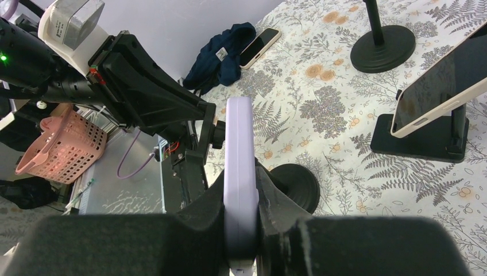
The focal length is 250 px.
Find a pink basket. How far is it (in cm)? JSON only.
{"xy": [66, 149], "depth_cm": 87.8}
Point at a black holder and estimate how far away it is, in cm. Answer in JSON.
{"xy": [382, 49], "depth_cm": 46.4}
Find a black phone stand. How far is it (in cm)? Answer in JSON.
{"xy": [435, 143], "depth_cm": 34.4}
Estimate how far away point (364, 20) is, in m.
0.56
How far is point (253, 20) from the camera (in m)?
0.85
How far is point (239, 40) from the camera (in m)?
0.74
